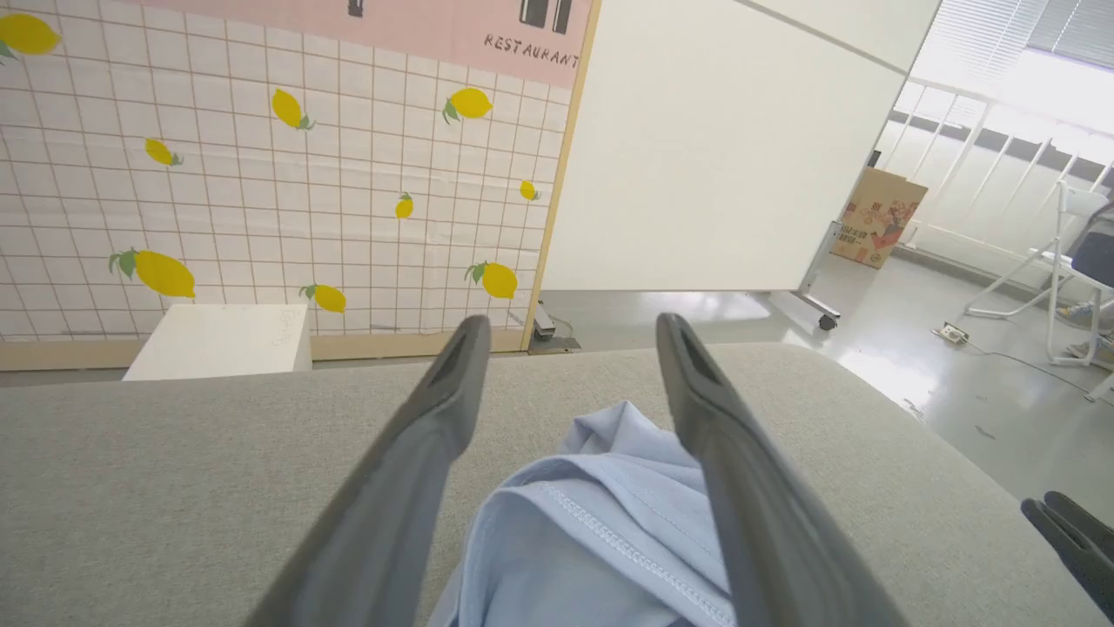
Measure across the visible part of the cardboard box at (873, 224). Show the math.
Physical size ~ 50.4 cm
Edge pixels: (857, 260), (897, 176)
Size in pixels = sqrt((897 - 857)**2 + (260 - 176)**2) = 93 px
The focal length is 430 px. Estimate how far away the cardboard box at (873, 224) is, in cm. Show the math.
Depth = focal length * physical size / size in pixels = 430 * 50.4 / 93 = 233.0 cm
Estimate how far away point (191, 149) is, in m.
0.631
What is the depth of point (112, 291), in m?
0.691
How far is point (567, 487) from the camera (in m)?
0.200
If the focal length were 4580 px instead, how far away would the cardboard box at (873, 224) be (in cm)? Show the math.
Depth = focal length * physical size / size in pixels = 4580 * 50.4 / 93 = 2482.1 cm
